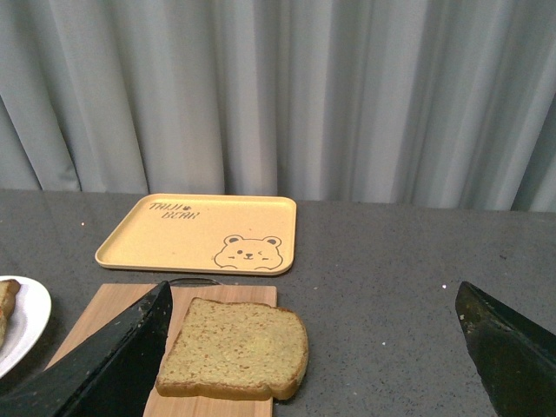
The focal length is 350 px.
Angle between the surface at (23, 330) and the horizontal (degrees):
30°
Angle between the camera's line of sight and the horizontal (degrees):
29°
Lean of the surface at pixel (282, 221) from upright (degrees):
89°
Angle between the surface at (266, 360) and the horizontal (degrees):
1°
